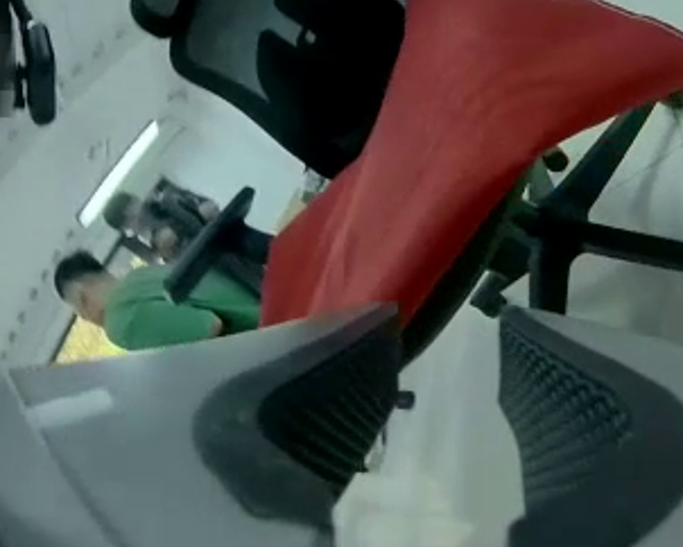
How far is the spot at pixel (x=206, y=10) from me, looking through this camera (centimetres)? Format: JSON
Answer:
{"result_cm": 58.3}
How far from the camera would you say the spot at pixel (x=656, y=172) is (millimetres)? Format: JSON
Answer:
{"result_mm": 400}
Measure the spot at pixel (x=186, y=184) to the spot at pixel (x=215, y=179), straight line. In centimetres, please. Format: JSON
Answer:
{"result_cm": 32.6}
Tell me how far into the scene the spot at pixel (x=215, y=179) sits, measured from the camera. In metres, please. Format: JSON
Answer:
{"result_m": 3.903}
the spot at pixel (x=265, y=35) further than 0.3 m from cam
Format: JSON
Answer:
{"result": true}
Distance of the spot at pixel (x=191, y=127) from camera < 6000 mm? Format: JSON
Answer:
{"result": true}
